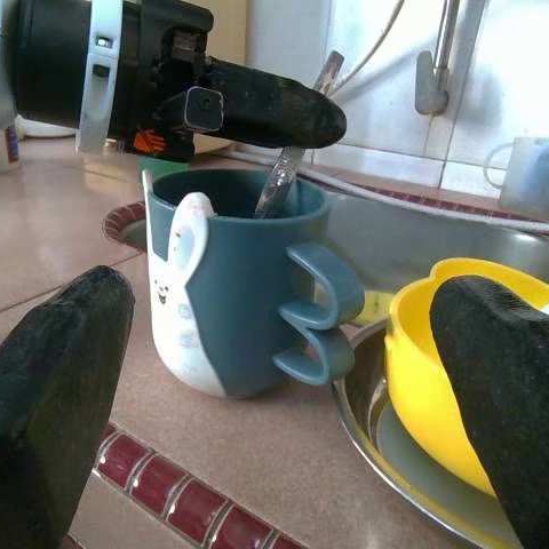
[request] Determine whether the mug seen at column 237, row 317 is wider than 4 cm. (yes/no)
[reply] Yes
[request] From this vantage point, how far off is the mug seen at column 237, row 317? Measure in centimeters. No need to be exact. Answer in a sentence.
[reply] Seen from the camera, the mug seen at column 237, row 317 lies at a depth of 18 cm.
